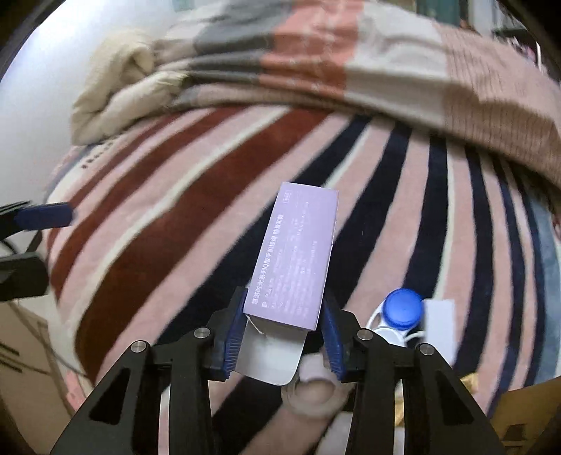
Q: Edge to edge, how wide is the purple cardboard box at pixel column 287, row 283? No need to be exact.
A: 34 millimetres
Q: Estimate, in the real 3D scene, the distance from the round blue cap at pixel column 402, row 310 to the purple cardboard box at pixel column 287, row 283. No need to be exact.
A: 89 millimetres
